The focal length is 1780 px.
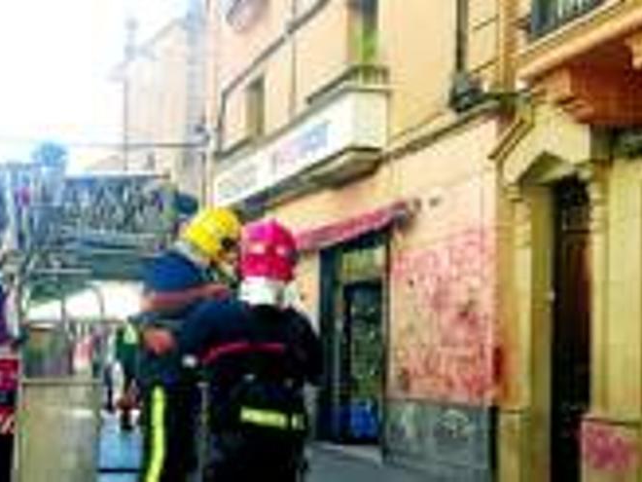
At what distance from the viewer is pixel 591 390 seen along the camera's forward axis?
14.7 meters

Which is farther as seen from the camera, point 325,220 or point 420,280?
point 325,220

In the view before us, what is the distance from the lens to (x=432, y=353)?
737 inches

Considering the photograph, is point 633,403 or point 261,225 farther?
point 633,403

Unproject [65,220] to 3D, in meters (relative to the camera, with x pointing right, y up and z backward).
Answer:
(-2.33, 0.19, -16.33)

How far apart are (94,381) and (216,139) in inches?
781

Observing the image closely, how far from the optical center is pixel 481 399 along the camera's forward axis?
1699cm

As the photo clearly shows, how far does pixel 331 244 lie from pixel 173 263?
46.9 feet

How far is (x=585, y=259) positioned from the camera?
50.8 ft

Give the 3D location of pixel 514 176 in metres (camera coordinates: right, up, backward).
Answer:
(1.77, 0.59, -16.36)

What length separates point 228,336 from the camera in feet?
23.9

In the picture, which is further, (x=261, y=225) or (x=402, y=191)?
(x=402, y=191)

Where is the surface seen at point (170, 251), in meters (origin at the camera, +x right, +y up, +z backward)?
(-0.73, -0.05, -8.72)

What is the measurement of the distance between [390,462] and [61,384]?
8.92 meters

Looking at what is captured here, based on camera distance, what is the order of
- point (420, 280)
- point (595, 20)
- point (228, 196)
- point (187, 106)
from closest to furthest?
1. point (595, 20)
2. point (420, 280)
3. point (228, 196)
4. point (187, 106)

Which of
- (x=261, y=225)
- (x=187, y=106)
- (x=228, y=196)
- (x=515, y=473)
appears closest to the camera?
(x=261, y=225)

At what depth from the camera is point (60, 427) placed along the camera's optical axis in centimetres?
1163

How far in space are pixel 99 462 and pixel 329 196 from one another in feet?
32.5

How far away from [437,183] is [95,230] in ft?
12.9

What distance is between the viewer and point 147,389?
8.11m

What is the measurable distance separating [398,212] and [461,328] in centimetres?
267

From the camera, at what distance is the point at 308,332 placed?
756 centimetres

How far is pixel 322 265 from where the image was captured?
79.5 ft
